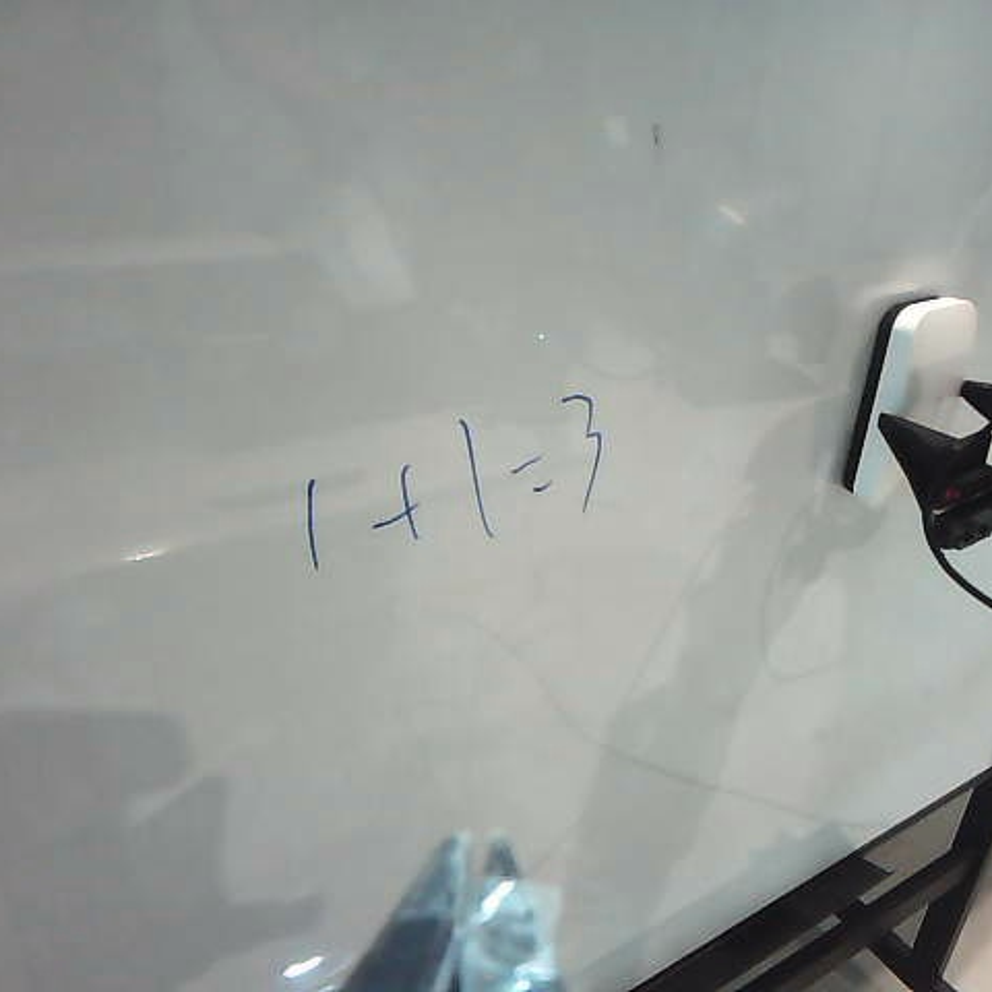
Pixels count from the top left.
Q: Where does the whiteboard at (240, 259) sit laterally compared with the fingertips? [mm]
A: Estimate: 104 millimeters to the left.
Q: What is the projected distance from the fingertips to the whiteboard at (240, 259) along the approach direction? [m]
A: Around 0.252 meters forward.
